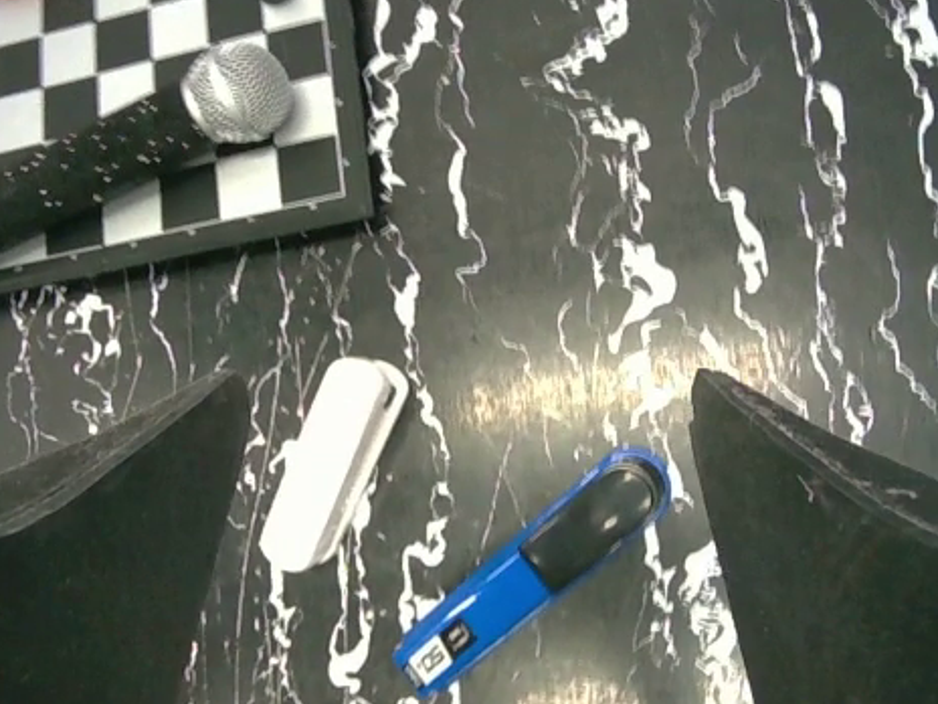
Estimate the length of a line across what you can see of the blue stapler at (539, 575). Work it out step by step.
True size ≈ 2.9 cm
Endpoints: (512, 542), (557, 597)
Size in pixels = √((557 − 512)² + (597 − 542)²) = 71 px
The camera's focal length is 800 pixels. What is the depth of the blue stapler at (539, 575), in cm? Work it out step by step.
Distance from the camera = focal length × true size ÷ size in pixels = 800 × 2.9 ÷ 71 = 32.7 cm
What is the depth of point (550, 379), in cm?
40.2
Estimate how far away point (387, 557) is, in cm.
39.9
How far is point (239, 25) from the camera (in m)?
0.456
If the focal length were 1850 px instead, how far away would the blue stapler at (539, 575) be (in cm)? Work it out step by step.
Distance from the camera = focal length × true size ÷ size in pixels = 1850 × 2.9 ÷ 71 = 75.6 cm
